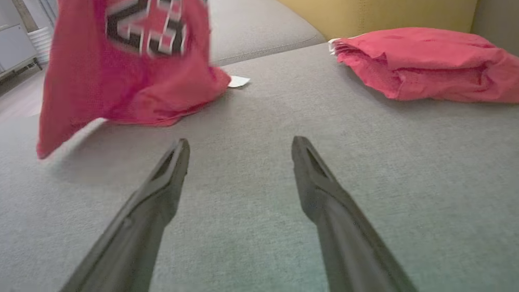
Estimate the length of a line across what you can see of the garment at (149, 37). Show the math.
Real span: about 13.7 cm
Endpoints: (52, 37), (210, 37)
Span in the image = 210 - 52 = 158 px
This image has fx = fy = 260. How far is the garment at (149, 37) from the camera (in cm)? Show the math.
Depth = focal length * real span / span in the image = 260 * 13.7 / 158 = 22.5 cm
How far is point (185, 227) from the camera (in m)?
0.19
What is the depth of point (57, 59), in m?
0.22
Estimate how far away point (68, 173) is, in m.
0.27
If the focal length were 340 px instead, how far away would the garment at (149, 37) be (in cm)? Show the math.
Depth = focal length * real span / span in the image = 340 * 13.7 / 158 = 29.5 cm
